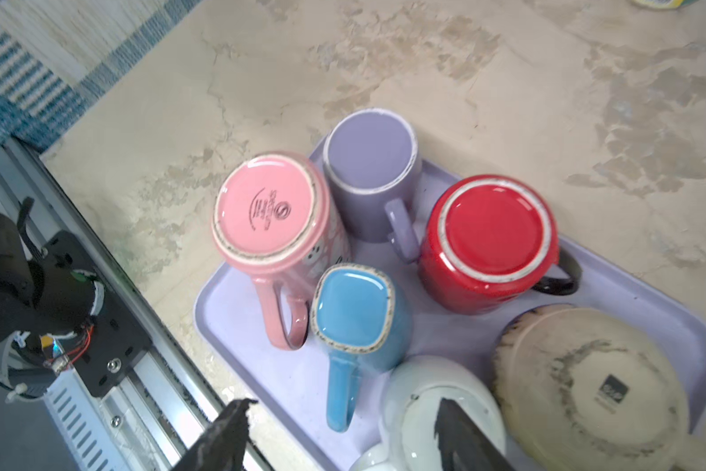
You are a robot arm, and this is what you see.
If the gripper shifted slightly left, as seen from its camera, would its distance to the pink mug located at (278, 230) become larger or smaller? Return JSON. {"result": "smaller"}
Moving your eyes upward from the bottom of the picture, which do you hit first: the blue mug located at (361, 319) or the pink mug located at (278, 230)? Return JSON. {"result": "the blue mug"}
